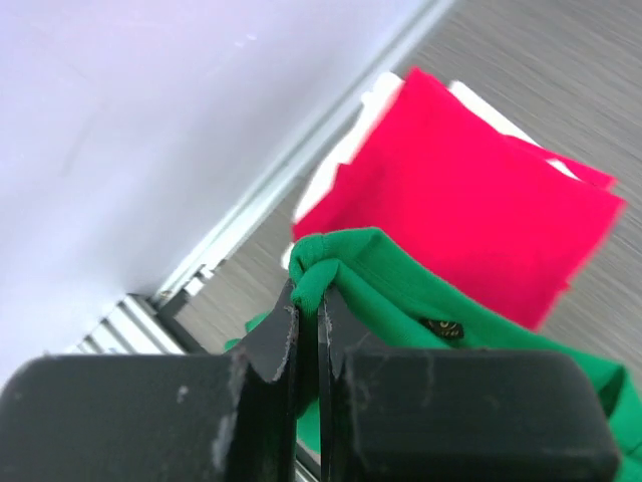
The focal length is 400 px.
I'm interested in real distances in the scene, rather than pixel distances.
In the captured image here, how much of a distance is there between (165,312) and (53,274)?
0.512ft

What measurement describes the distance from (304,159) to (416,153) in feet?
0.717

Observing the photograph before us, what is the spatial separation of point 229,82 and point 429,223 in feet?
0.759

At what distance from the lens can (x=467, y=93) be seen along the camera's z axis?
46.9 centimetres

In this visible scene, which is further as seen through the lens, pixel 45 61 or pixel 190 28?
pixel 190 28

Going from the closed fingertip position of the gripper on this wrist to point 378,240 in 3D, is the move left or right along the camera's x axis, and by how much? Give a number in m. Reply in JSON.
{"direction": "right", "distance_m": 0.026}

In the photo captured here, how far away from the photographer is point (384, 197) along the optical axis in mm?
355

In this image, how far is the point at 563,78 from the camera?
487 millimetres

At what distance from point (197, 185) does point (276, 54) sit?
16.8 centimetres

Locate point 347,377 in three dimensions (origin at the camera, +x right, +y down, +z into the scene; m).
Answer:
(0.003, 0.014, 0.041)

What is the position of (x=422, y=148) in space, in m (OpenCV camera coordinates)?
(0.090, -0.085, 0.352)

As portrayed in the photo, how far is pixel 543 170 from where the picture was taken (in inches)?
13.41

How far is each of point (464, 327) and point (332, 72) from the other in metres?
0.424

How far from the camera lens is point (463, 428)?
3.1cm

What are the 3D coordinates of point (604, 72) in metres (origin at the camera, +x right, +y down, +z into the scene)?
(0.350, -0.211, 0.483)

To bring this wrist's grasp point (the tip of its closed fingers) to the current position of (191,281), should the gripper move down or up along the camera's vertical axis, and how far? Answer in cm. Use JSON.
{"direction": "down", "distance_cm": 3.2}

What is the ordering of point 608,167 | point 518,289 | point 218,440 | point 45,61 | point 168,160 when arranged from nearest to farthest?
point 218,440 < point 45,61 < point 518,289 < point 168,160 < point 608,167

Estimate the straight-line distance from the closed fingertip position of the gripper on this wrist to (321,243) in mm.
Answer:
19

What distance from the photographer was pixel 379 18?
506mm

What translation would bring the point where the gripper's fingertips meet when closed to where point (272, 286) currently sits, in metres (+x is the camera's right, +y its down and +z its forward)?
(-0.057, 0.035, 0.334)

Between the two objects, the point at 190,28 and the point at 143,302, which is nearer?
the point at 190,28

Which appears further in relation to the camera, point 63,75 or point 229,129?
point 229,129

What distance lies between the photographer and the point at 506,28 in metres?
0.508

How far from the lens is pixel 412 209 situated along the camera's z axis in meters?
0.353

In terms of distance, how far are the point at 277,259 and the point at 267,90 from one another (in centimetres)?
19.6

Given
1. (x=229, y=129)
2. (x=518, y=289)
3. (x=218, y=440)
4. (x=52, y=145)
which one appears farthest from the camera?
(x=229, y=129)

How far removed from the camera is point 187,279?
0.523m
